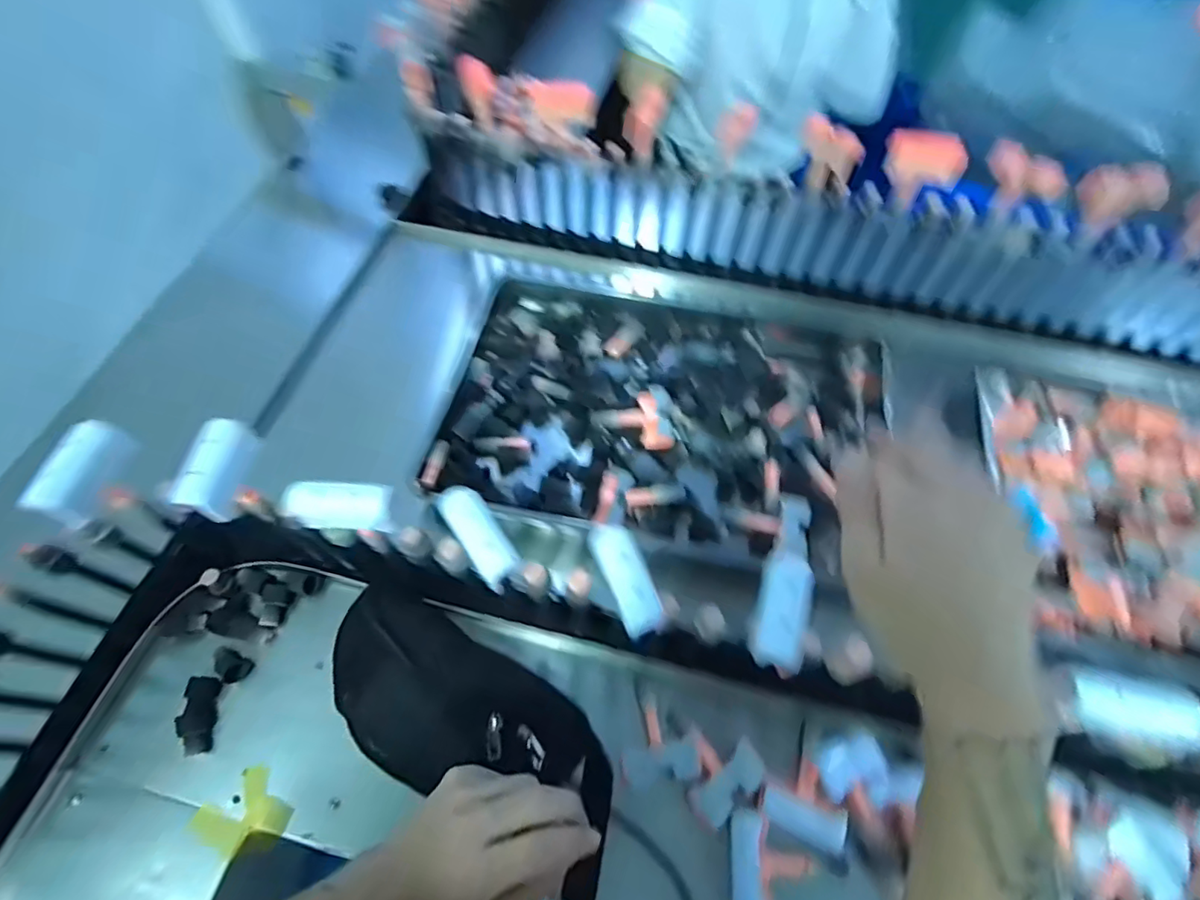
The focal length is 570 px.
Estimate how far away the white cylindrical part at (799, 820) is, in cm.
54.3
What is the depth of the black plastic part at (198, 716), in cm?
57.9
